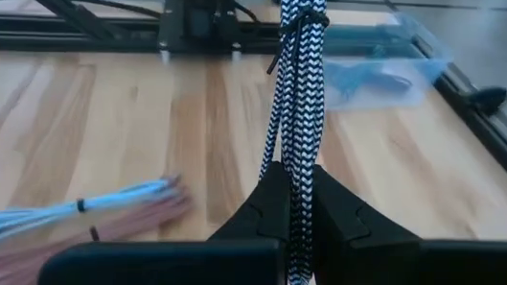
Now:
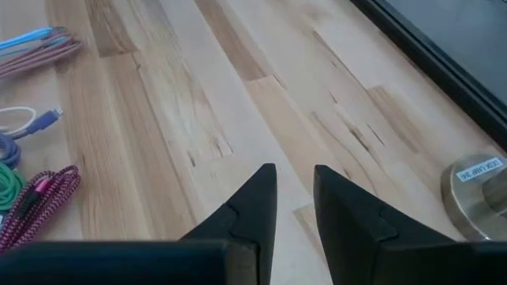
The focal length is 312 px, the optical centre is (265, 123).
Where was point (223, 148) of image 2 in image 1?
out of view
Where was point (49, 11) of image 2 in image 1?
[169, 145]
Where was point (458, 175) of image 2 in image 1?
out of view
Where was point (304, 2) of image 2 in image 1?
[453, 176]
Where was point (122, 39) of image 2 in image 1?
[234, 199]
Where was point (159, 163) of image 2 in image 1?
out of view
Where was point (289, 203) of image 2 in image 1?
out of view
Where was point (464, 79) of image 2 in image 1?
out of view
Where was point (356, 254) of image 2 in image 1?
on the gripper
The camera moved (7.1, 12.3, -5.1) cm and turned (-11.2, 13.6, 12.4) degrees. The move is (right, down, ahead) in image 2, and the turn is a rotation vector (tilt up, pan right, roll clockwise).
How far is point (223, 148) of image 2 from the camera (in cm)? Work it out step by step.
Same point in image 1: out of view, so can't triangulate
Depth ≈ 28.8 cm
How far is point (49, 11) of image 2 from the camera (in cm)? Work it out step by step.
Same point in image 1: (169, 145)
Lens distortion: small
Corrected for the turn = (169, 145) rotated by (11.2, -13.6, -12.4) degrees = (82, 114)
Disparity in y = 114 − 11 = 103 px
Pixels from centre = 114 − 123 = -9 px
Depth = (focal length × move down − pixels from centre × move ahead) ÷ disparity = (312 × 12.3 − (-9) × (-5.1)) ÷ 103 = (3837.6 − 45.9) ÷ 103 = 3791.7 ÷ 103 = 36.8 cm
